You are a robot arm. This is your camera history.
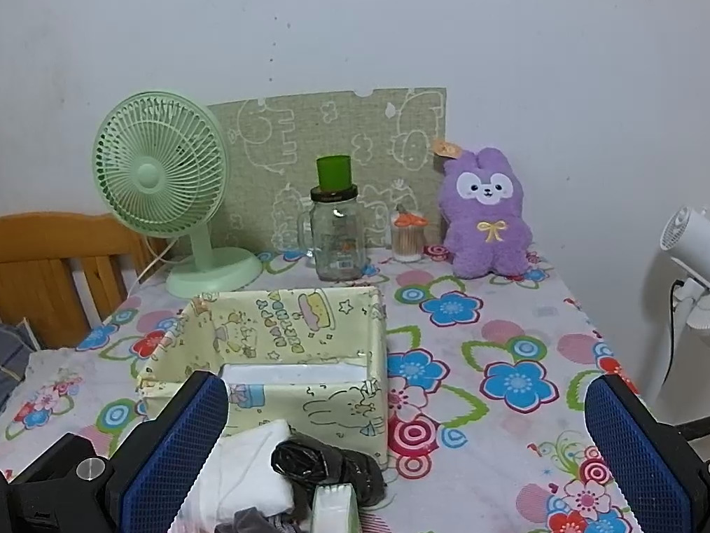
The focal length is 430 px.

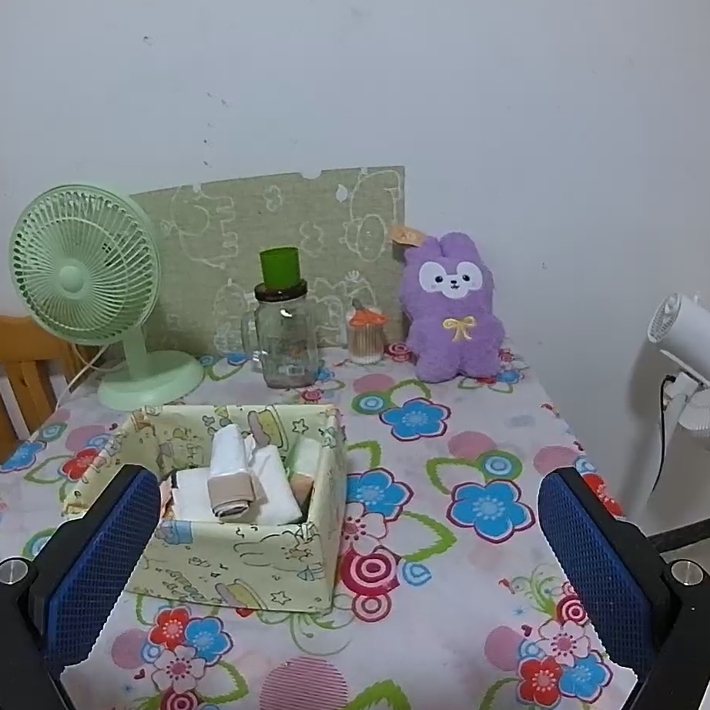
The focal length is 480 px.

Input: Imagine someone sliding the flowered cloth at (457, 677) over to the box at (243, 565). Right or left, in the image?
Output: left
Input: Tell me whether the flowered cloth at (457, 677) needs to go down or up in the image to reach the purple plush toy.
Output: up
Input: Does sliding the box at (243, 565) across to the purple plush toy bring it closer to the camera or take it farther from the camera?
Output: farther
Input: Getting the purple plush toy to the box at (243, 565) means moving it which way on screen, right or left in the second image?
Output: left
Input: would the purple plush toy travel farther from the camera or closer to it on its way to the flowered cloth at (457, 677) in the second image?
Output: closer
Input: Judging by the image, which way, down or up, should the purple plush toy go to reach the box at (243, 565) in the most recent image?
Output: down
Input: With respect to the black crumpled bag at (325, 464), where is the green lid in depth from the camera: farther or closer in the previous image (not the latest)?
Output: farther
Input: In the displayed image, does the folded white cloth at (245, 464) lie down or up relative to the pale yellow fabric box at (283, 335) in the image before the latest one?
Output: down
